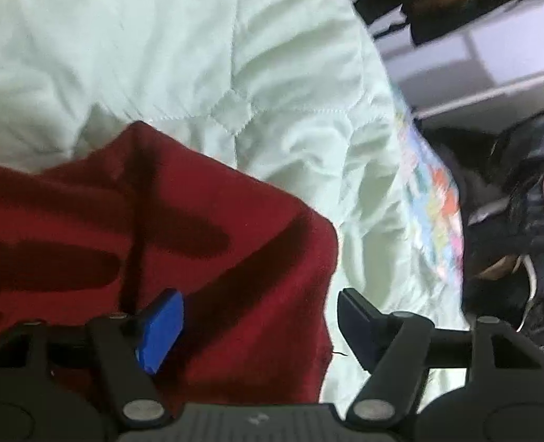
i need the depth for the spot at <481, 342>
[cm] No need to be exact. 8 cm
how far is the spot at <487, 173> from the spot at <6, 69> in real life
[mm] 1195 mm
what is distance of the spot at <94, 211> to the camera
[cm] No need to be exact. 14 cm
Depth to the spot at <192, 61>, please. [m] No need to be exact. 0.20 m
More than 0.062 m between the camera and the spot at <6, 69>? Yes
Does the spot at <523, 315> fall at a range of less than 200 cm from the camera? Yes
